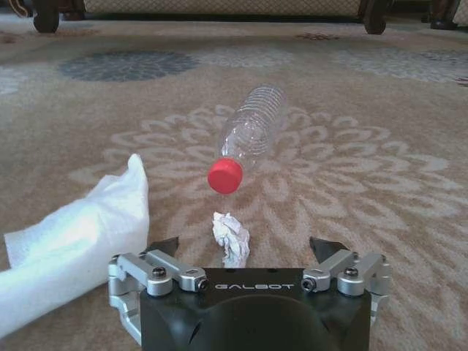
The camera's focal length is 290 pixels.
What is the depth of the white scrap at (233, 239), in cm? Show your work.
Real size: about 2.7 cm
Endpoints: (216, 239), (248, 239)
Apparent size = 248 - 216 = 32 px
Depth = focal length * real size / apparent size = 290 * 2.7 / 32 = 24.5 cm
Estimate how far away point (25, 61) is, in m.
0.782
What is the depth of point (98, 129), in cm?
42.5
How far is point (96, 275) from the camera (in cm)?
19.2
